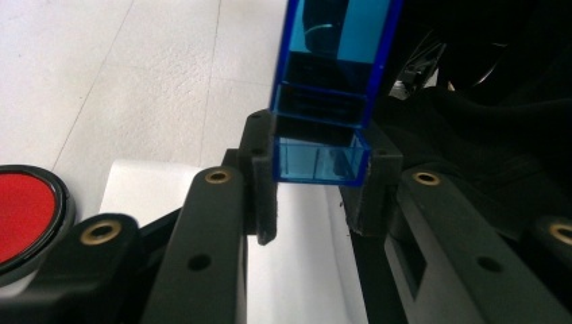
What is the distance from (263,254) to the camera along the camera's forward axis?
188 millimetres

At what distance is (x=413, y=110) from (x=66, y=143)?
13.04 inches

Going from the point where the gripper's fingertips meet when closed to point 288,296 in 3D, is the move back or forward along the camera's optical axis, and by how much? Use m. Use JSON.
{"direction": "forward", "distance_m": 0.068}

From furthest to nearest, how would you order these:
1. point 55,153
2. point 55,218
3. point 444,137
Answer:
point 444,137, point 55,153, point 55,218

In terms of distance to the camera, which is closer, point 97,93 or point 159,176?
point 159,176

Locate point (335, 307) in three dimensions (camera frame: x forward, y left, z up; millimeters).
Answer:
(178, -30, -88)

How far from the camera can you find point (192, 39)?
0.995ft

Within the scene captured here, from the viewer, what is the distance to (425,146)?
0.279m

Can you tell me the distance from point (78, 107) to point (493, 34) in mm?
413

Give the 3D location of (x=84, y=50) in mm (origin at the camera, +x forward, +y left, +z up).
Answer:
(259, 180, 100)

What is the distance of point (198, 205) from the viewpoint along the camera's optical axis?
0.217 ft

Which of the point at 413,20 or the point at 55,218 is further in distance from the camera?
the point at 413,20

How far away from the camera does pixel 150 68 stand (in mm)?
265

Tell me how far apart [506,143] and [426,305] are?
272mm

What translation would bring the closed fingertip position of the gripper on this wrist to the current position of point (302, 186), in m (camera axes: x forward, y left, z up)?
(0.118, -0.008, -0.024)

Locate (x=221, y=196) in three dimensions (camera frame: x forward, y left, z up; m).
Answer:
(0.070, 0.015, -0.008)

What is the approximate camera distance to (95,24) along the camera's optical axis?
283mm

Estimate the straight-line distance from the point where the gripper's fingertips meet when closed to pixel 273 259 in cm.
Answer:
10.4

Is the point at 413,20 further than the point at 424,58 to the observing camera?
No

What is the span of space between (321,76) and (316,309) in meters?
0.139

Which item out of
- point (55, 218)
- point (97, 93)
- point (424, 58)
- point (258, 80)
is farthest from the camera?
point (424, 58)

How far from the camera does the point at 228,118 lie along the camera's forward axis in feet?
0.820

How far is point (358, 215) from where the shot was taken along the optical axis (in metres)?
0.091

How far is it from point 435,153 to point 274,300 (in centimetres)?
19.5

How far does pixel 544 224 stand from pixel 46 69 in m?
0.319

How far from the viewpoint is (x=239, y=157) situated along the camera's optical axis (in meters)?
0.085

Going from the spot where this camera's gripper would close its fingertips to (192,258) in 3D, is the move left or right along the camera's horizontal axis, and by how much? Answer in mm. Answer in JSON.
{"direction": "left", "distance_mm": 21}
